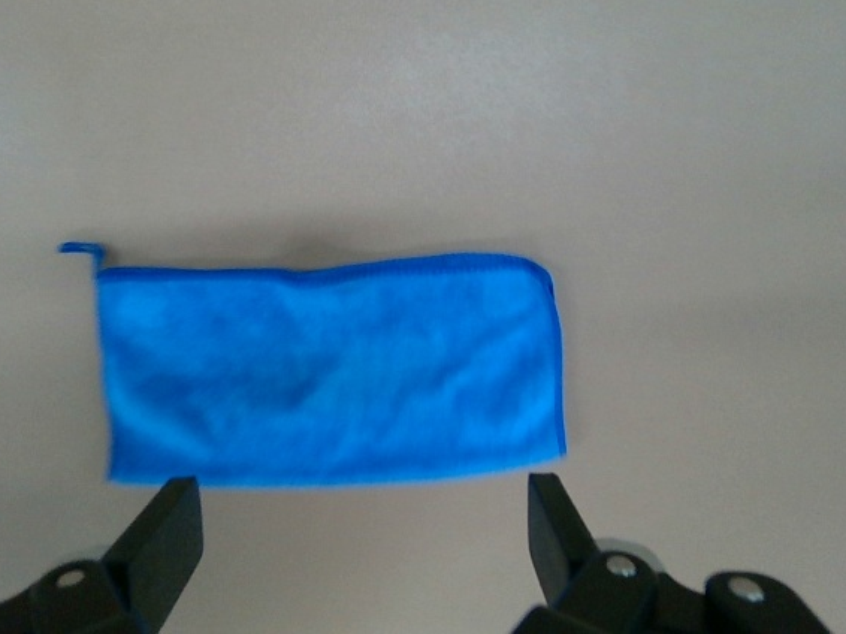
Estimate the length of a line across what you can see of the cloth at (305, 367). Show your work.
True span ≈ 29.0 cm
Edge pixels: (102, 363), (561, 374)
Span in the image = √((561 − 102)² + (374 − 363)²) = 459 px
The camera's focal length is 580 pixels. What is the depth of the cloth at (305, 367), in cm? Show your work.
Depth = focal length × true span ÷ span in the image = 580 × 29.0 ÷ 459 = 36.6 cm
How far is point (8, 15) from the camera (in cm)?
32.5
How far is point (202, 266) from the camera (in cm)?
35.7
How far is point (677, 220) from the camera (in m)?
0.35
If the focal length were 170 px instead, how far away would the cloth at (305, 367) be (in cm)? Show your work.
Depth = focal length × true span ÷ span in the image = 170 × 29.0 ÷ 459 = 10.7 cm
